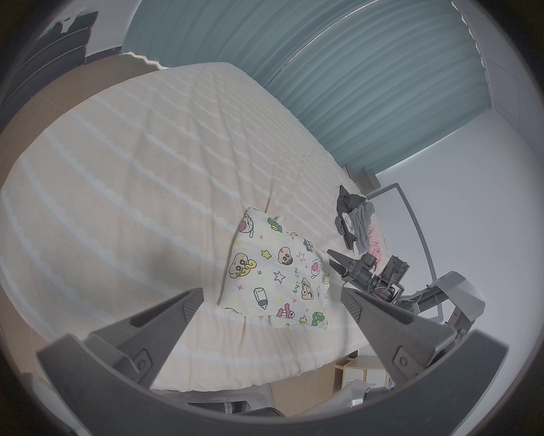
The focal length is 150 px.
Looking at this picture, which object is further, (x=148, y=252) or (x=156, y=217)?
(x=156, y=217)

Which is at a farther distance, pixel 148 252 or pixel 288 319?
pixel 288 319

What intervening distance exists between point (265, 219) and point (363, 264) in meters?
0.275

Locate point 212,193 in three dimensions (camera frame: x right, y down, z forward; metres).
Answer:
(-0.125, -0.053, 0.294)

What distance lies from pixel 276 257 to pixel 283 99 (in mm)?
1444

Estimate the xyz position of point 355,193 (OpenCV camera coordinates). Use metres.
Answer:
(0.771, -0.229, 1.229)

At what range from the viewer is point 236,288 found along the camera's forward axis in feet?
0.711

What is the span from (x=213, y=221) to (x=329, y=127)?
1.562m

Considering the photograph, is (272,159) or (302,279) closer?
(302,279)

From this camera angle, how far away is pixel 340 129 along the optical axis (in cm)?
130.3

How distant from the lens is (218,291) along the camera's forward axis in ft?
0.741

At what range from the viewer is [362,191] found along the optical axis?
1.681m

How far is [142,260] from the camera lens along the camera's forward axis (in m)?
0.167

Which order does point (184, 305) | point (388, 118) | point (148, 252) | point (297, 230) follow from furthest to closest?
point (388, 118)
point (297, 230)
point (148, 252)
point (184, 305)

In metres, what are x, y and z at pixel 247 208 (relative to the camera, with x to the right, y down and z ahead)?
(-0.057, -0.024, 0.344)

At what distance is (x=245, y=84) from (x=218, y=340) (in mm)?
1133

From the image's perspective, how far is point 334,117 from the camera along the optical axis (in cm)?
120.7

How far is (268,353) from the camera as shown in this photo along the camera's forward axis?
0.227 metres

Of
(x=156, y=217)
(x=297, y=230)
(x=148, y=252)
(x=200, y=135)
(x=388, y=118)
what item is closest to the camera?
(x=148, y=252)

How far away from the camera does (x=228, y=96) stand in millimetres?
503

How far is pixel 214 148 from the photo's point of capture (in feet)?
1.134

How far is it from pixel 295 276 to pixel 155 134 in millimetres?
432

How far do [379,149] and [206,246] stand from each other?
6.587 feet
